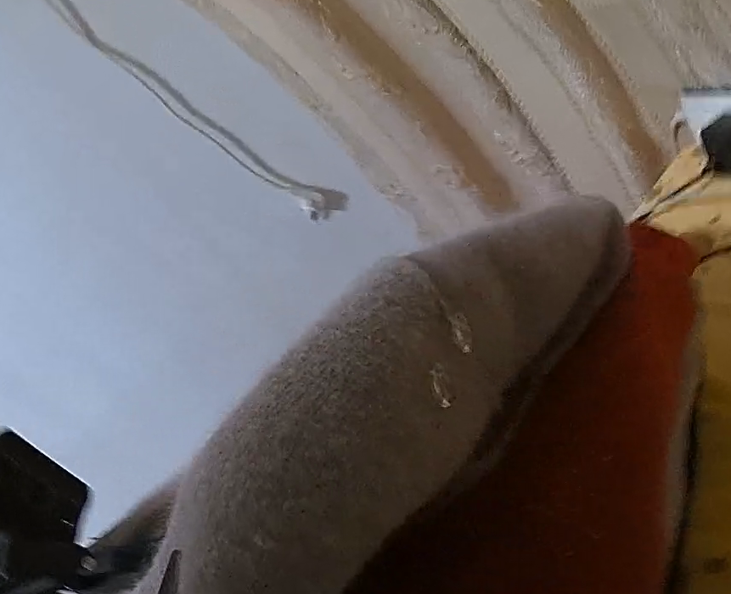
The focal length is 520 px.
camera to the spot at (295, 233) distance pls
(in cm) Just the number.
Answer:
91.6
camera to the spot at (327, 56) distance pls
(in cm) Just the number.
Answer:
71.6
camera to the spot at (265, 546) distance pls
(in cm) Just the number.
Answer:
7.9
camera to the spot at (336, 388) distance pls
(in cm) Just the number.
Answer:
9.6
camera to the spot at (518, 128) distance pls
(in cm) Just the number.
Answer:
58.9
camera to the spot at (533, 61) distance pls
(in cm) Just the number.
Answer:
48.7
